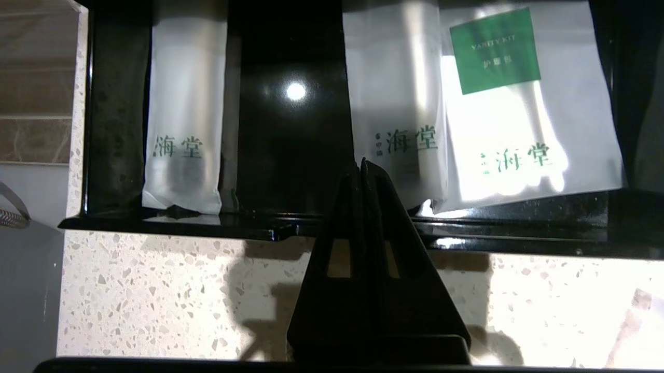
Of the surface at x=102, y=66 and the surface at x=58, y=39, the more remote from the camera is the surface at x=58, y=39.
The vector from the surface at x=58, y=39 to the green square label at pixel x=496, y=53 has a length of 62 centimeters.
The depth at the green square label at pixel x=496, y=53 is 13 centimeters.
Measured point to point, the surface at x=602, y=356 and the surface at x=416, y=180 are 11 centimeters apart.
By my estimate, the surface at x=123, y=250 is 18 centimeters from the camera.
From the viewpoint of this photo, the surface at x=68, y=84 is 50 centimeters away.
Out of the surface at x=38, y=54 and the surface at x=416, y=180, the one further from the camera is the surface at x=38, y=54.
The range from the camera to the surface at x=602, y=356 is 14 centimeters.
